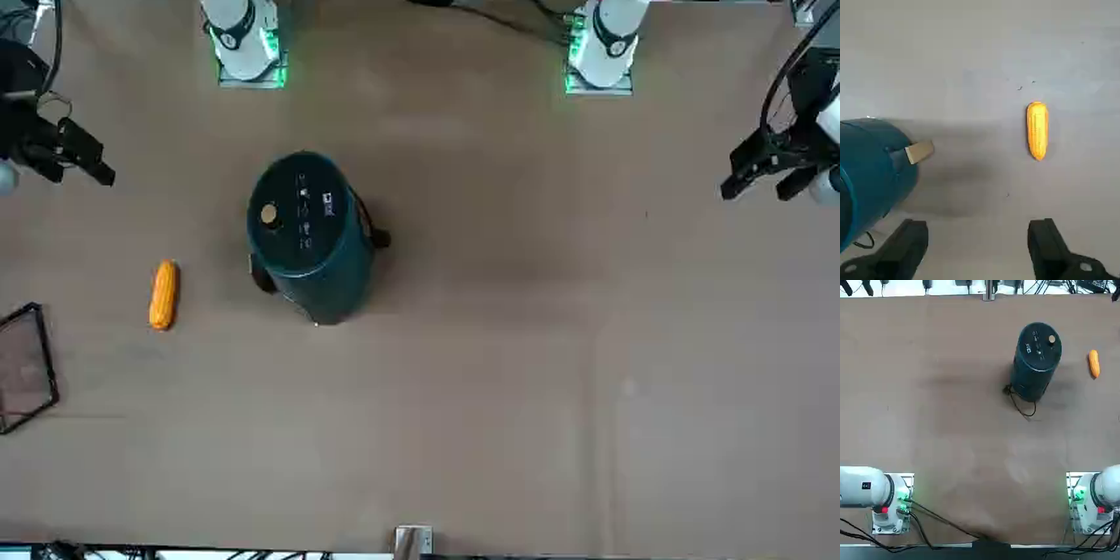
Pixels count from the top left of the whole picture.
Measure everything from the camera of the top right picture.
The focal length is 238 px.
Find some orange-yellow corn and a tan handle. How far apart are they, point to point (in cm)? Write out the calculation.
Orange-yellow corn: pixel (1037, 129), depth ~ 53.3 cm
Tan handle: pixel (920, 151), depth ~ 50.0 cm
Gap in the image plane ~ 25.7 cm
Depth gap = 53.3 - 50.0 = 3.3 cm
Distance = sqrt(gap in the image plane**2 + depth gap**2) = sqrt(25.7**2 + 3.3**2) = 25.9 cm
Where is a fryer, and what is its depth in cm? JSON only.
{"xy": [845, 184], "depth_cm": 34.3}
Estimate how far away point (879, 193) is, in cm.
40.9
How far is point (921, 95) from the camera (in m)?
0.56
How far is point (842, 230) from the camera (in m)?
0.35
